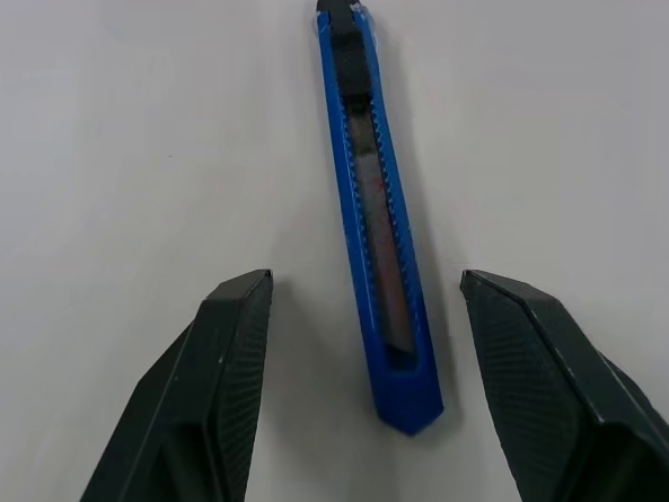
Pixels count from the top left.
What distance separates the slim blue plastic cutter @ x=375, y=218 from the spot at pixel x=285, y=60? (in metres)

It comes to 0.060 m.

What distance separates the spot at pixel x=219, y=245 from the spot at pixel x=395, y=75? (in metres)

It comes to 0.070 m.

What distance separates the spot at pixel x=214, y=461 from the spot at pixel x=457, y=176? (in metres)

It comes to 0.087 m.

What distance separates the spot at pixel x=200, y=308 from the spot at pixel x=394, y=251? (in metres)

It comes to 0.049 m.

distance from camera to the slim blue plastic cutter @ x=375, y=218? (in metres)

0.108 m.

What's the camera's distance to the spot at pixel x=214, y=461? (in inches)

Maybe 2.5 in.

